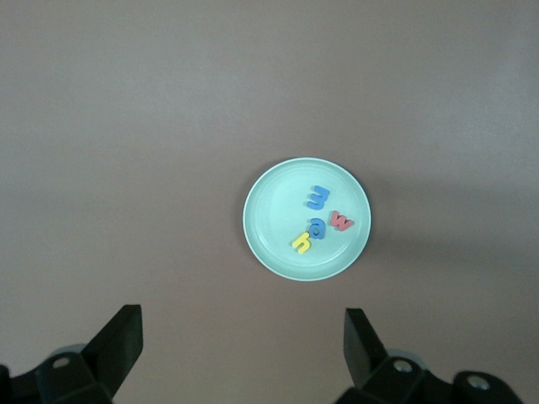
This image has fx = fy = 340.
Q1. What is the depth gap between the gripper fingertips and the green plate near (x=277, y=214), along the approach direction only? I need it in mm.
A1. 400 mm in the pointing direction.

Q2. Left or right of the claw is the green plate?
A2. Going by the photo, right.

